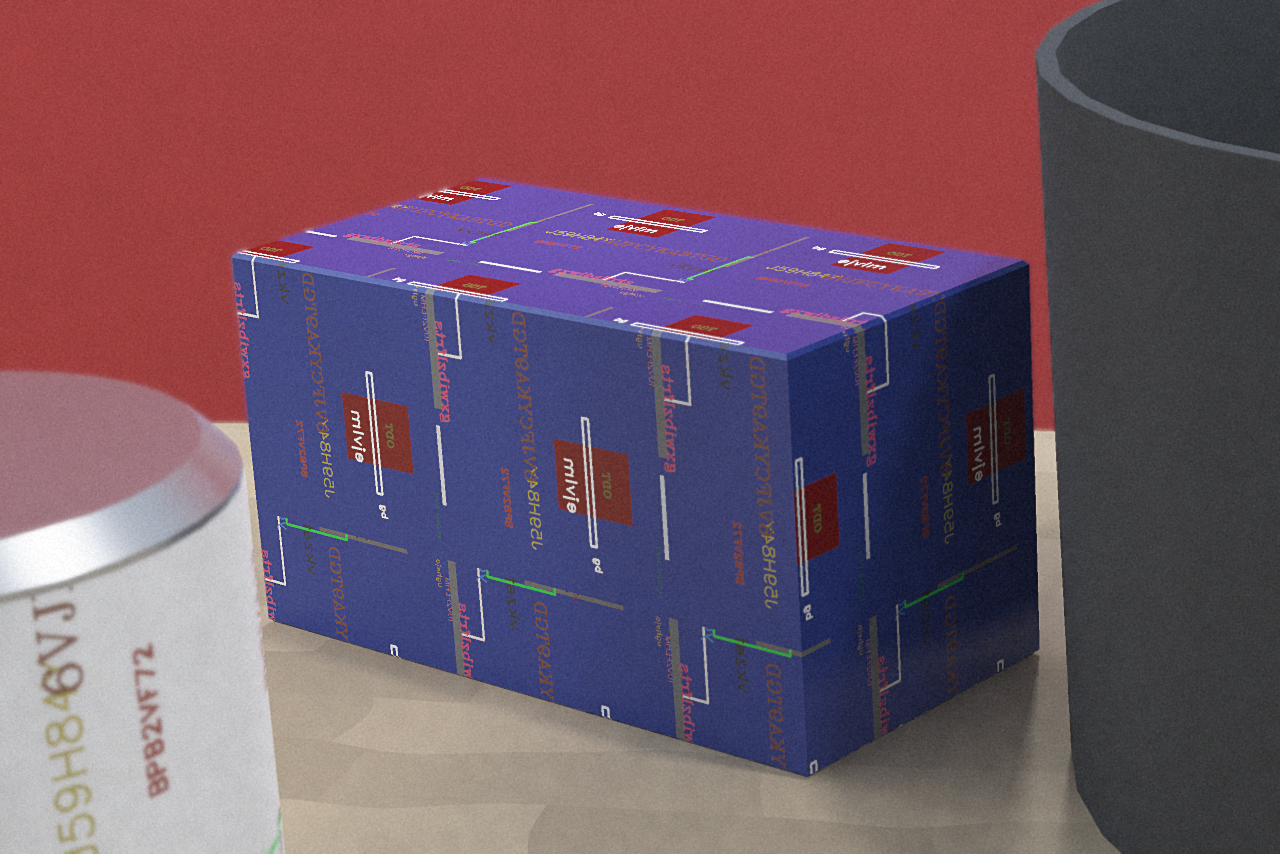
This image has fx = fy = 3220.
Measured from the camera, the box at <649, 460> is 52.3 cm away.
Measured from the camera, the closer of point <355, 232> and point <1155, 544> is point <1155, 544>.
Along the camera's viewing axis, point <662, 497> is 52.3 cm out.
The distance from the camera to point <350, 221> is 59.8 cm.
